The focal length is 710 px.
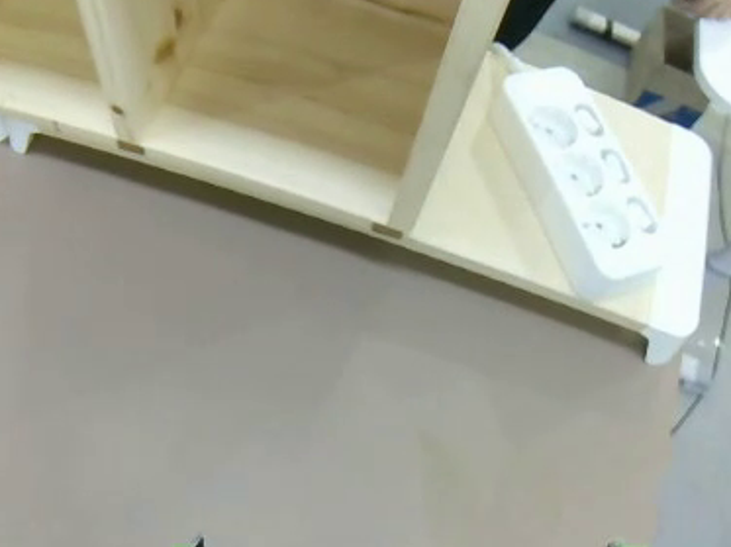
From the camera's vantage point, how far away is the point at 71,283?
0.503m

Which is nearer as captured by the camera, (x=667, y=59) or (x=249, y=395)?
(x=249, y=395)

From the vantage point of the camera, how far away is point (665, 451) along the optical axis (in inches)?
20.09

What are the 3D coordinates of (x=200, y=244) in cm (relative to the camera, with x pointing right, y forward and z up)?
(-12.4, 52.8, 2.4)

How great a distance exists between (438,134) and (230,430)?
24.6 cm

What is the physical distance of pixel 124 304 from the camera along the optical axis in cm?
50.2

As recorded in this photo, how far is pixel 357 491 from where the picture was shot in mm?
470

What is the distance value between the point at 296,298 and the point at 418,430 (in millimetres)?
130

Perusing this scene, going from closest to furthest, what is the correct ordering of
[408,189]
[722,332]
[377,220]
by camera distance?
1. [408,189]
2. [377,220]
3. [722,332]

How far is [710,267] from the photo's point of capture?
3.745ft

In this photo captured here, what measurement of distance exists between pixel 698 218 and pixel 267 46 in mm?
365

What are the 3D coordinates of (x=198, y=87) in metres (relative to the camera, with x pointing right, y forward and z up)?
(-0.121, 0.502, 0.138)

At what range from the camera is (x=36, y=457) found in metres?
0.449

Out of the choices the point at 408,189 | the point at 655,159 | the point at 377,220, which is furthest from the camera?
the point at 655,159

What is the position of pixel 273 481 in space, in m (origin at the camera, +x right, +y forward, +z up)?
(-0.063, 0.465, -0.140)

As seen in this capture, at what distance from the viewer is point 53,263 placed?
508 mm

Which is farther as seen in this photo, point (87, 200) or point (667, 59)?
point (667, 59)

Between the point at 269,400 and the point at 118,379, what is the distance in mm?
109

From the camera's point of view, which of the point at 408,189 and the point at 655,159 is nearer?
the point at 408,189

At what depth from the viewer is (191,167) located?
1.590ft

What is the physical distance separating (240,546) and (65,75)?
0.367m

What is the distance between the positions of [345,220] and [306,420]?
0.141 m

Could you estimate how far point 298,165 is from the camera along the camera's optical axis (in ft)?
1.589
